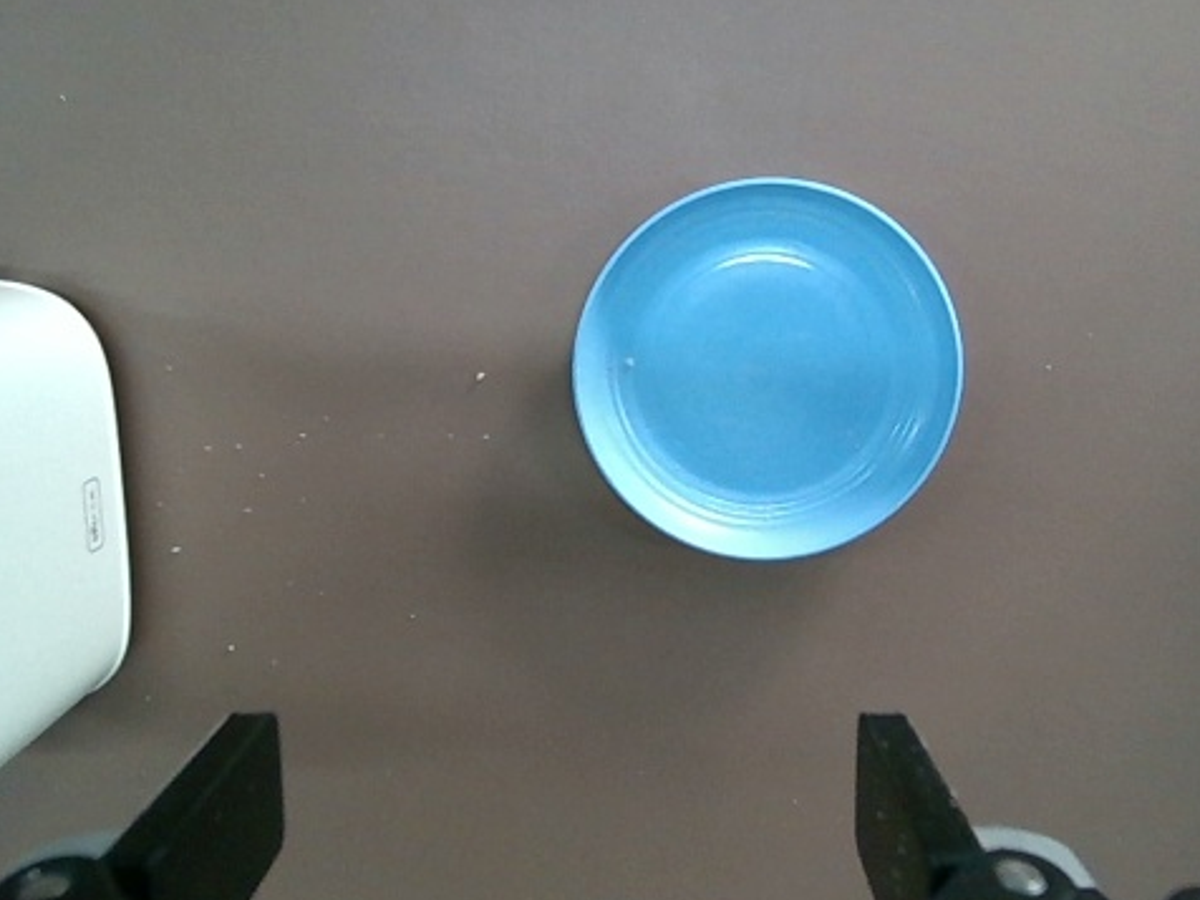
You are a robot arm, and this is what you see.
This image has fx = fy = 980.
the blue plate located at (x=767, y=341) width (real):
19.8 centimeters
the blue plate located at (x=767, y=341) depth:
51.3 centimeters
